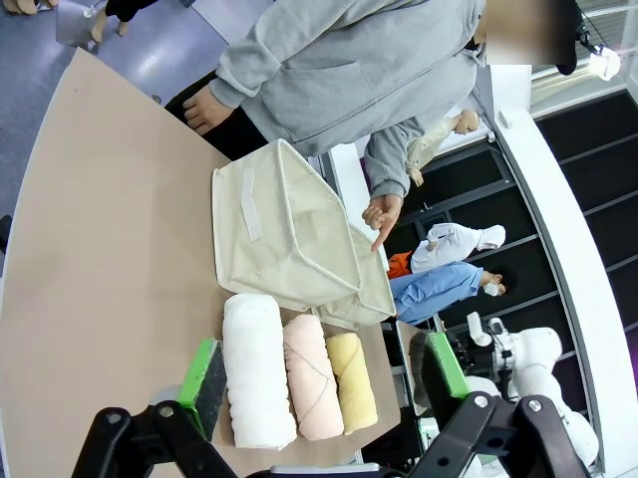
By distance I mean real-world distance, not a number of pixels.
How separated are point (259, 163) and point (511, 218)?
4.354 metres

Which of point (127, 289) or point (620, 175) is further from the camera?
point (620, 175)

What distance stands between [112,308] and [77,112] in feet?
0.794

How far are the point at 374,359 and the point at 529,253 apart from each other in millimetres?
3854

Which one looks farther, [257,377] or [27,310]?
[257,377]

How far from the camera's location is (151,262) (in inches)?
16.01

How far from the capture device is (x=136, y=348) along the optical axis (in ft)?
1.124

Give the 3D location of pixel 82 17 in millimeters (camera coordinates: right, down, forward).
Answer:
(-1056, -1016, 1131)

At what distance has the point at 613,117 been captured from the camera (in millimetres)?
3417

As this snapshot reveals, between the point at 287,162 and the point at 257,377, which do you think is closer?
the point at 257,377

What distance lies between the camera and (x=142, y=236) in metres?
0.406

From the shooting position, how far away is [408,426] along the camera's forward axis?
72.83 inches

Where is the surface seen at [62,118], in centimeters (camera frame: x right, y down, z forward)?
(-29.7, -14.7, 32.7)

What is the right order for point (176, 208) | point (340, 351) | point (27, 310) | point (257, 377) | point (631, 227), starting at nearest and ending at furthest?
1. point (27, 310)
2. point (257, 377)
3. point (176, 208)
4. point (340, 351)
5. point (631, 227)

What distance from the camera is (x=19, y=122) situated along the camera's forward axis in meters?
0.956

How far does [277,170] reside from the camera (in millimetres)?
532

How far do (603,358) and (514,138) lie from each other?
291.3 centimetres

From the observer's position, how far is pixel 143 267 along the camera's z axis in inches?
15.46

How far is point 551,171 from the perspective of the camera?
3.765 meters

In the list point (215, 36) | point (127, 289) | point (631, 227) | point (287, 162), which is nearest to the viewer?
point (127, 289)

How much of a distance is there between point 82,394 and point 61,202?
193 millimetres

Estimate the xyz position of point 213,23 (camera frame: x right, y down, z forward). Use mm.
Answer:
(-858, -1812, 2492)

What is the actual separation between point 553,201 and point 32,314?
4.677 m
